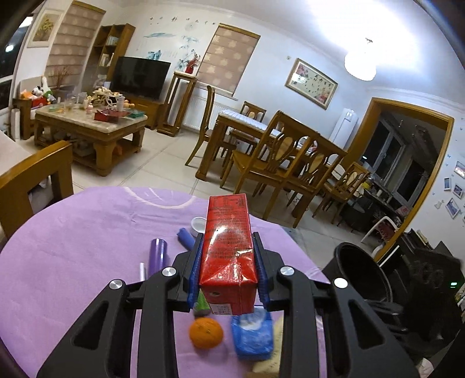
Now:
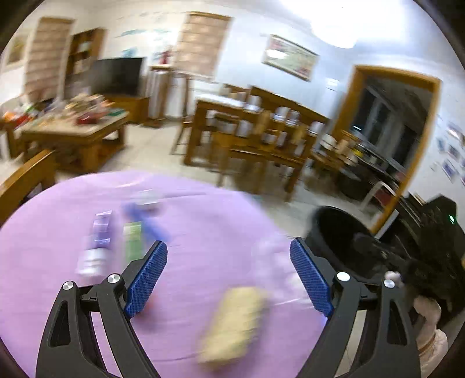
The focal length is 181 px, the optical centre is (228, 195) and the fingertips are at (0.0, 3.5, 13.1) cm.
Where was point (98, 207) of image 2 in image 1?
[143, 228]
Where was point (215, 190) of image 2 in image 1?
[257, 222]
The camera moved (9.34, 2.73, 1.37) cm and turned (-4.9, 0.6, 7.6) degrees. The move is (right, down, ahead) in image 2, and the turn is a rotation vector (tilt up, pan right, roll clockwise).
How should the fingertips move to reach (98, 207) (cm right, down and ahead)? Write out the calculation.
Match in image 1: (143, 228)
Lens distortion: too large to triangulate
Depth ≈ 24.7 cm
Right of the camera ≈ -21.9 cm
Down from the camera ≈ 2.0 cm
From the fingertips = (right, down, depth) - fingertips = (-21.9, 2.0, 24.7) - (0.0, 3.5, 13.1) = (-21.9, -1.5, 11.6) cm
Is that point where the fingertips would close? no
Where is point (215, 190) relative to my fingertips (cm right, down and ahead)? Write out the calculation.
Match in image 1: (257, 222)
Lens distortion: small
Corrected for the turn = (257, 222) rotated by (4.9, -0.6, -7.6) degrees = (257, 202)
Parallax in x = 257 - 215 = 42 px
Pixels from centre = 257 - 228 = 29 px
Depth = (focal length · move right - pixels from centre · move ahead) / parallax = (181 · 9.34 - 29 · 1.37) / 42 = (1690.54 - 39.73) / 42 = 1650.81 / 42 = 39.3 cm
Right of the camera = (x - centre x) · depth / focal length = (215 - 228) · 39.3 / 181 = -2.8 cm
Down from the camera = (y - centre y) · depth / focal length = (190 - 195) · 39.3 / 181 = -1.1 cm
From the fingertips = (right, down, depth) - fingertips = (-2.8, -1.1, 39.3) - (0.0, 3.5, 13.1) = (-2.8, -4.6, 26.2) cm
Is that point where the fingertips would close? no
